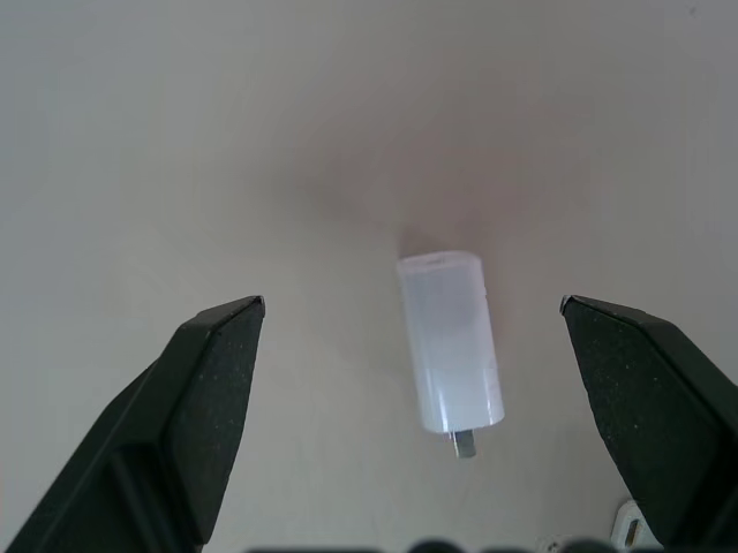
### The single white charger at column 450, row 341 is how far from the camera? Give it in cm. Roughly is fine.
Roughly 13 cm.

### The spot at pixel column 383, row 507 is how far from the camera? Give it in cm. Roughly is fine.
Roughly 15 cm.

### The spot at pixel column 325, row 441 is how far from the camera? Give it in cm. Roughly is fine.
Roughly 14 cm.

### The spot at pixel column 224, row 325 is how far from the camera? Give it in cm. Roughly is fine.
Roughly 8 cm.

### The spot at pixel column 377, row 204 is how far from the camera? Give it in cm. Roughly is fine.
Roughly 14 cm.

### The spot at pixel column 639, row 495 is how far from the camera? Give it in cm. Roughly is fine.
Roughly 8 cm.

